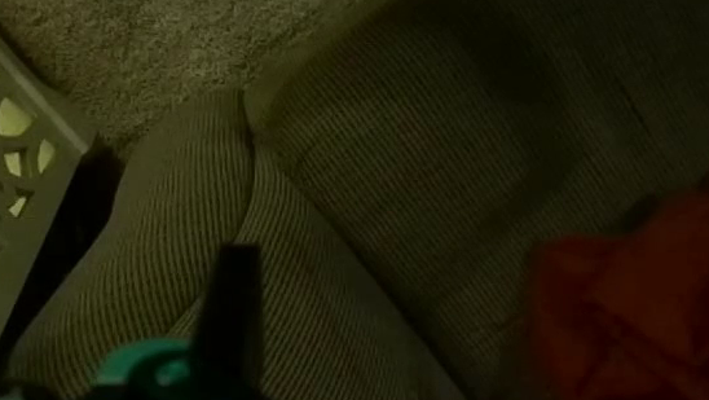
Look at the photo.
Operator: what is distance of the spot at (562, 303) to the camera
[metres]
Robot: Depth: 0.833 m.
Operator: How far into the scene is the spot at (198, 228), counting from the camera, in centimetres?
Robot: Approximately 72.3 cm.
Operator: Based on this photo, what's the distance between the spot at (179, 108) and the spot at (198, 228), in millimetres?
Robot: 422 mm
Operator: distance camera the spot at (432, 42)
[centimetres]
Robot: Close to 78.6 cm.
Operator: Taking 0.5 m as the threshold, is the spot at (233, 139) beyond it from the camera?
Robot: yes
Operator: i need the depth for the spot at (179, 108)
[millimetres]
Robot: It's 1115 mm away.
